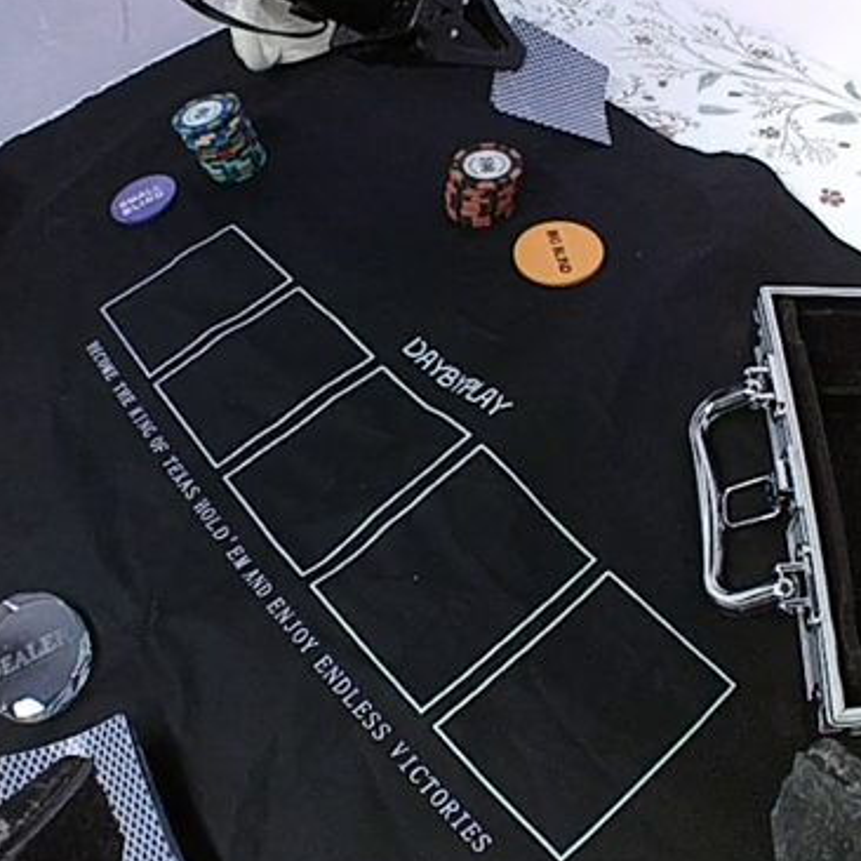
<question>how wide the orange disc near (561, 252) is?</question>
<answer>4.8 centimeters</answer>
<question>What depth would a depth sensor at the camera report for the orange disc near (561, 252)?</question>
<answer>42.3 centimeters</answer>
<question>Checking: how far is the purple disc near (147, 198) from my camera right now?</question>
<answer>49.4 centimeters</answer>
